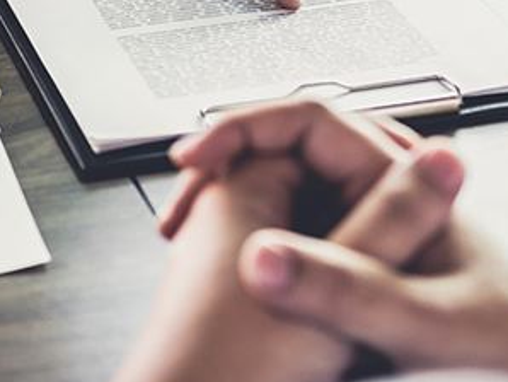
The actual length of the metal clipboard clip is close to 4.3 inches.
